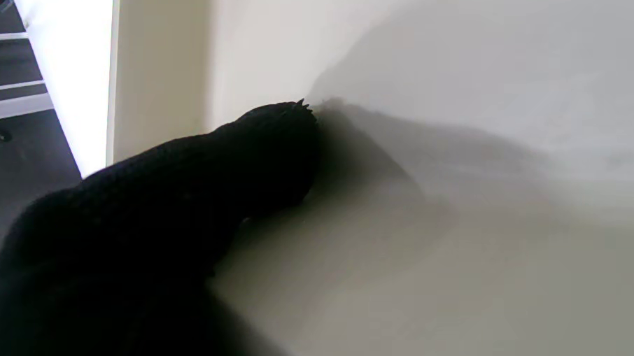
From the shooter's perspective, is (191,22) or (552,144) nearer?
(552,144)

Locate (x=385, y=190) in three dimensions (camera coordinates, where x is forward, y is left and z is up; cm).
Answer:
(10.6, -1.8, -0.3)

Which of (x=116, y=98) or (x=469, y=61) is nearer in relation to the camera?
(x=469, y=61)

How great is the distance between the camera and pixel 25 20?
2.692ft

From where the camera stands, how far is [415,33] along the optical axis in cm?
10.4

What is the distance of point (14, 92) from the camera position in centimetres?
241.8

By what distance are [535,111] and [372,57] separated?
0.141ft

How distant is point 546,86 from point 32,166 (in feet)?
9.372

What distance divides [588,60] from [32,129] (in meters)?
3.084

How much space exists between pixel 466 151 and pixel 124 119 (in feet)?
0.408

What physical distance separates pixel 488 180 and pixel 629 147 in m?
0.026

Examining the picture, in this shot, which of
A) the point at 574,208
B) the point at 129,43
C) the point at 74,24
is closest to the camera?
the point at 574,208

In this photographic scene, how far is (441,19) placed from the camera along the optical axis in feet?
0.330

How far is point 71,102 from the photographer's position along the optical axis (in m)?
0.660

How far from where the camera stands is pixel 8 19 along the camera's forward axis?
109.64 inches

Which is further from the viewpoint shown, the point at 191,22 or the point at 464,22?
the point at 191,22

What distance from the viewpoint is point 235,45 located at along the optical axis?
14.7 centimetres

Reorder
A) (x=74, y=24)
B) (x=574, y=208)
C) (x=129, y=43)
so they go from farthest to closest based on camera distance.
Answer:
(x=74, y=24) → (x=129, y=43) → (x=574, y=208)

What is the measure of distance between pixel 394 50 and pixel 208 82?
0.274ft

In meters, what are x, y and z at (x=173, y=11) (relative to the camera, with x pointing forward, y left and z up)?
(0.149, 0.059, 0.068)

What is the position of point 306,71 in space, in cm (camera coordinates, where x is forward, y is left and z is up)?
(12.6, 0.4, 3.5)

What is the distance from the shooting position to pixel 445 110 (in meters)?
0.102

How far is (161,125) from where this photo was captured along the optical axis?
152 mm
